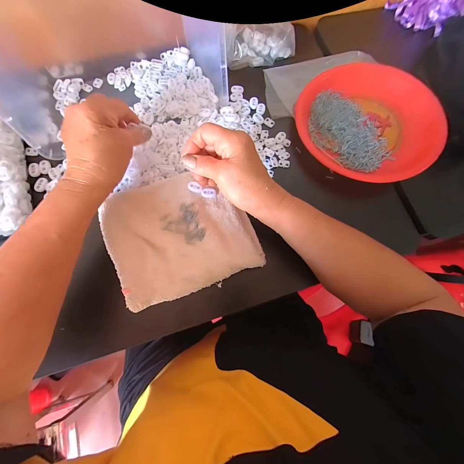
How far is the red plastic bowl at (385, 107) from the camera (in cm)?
35.9
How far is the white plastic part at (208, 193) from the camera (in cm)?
32.0
